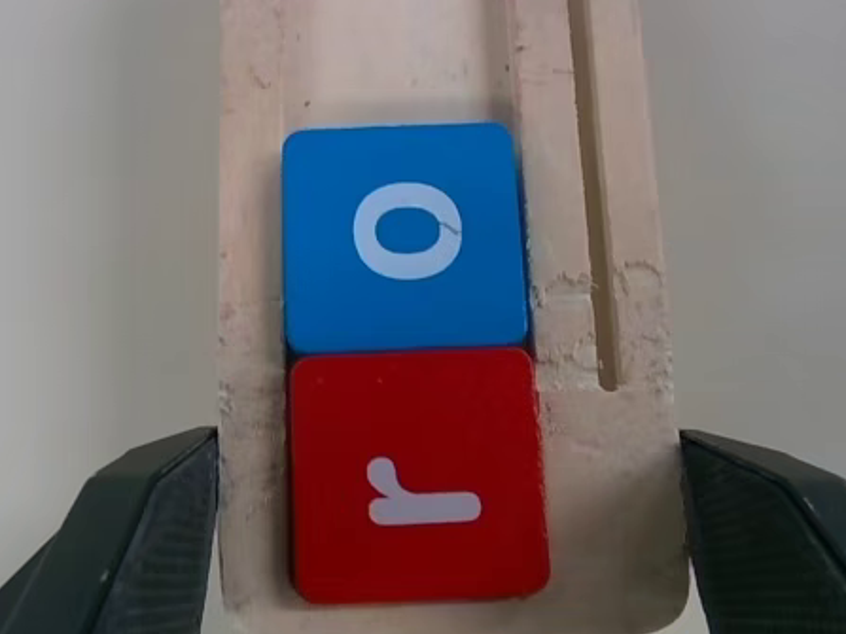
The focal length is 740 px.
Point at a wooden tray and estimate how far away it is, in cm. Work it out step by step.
Pixel: (557, 260)
Opposite edges: (220, 289), (663, 289)
Span in the image = 663 − 220 = 443 px
True span ≈ 6.1 cm
Distance = focal length × true span / span in the image = 740 × 6.1 / 443 = 10.2 cm
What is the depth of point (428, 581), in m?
0.089
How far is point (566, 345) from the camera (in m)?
0.098
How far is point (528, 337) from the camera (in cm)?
9.9
